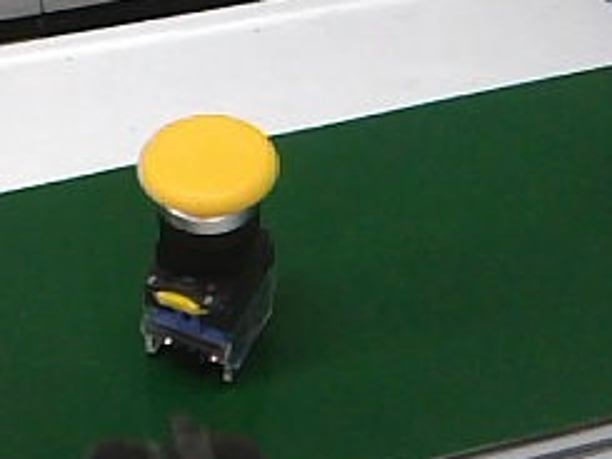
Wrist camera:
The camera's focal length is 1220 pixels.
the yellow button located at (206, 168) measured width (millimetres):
35
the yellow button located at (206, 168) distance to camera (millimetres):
309
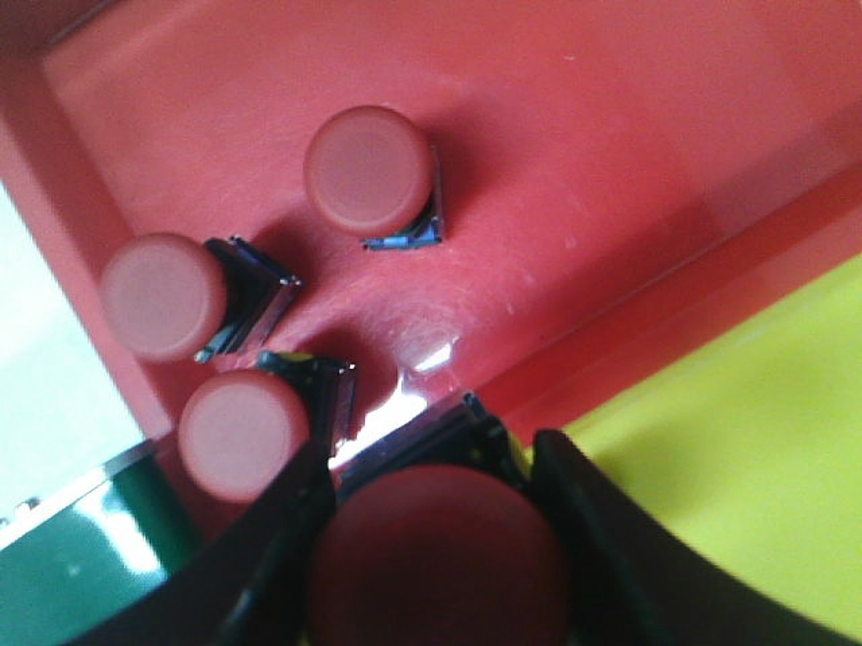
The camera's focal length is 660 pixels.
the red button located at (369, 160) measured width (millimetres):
38
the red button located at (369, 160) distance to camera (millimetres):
192
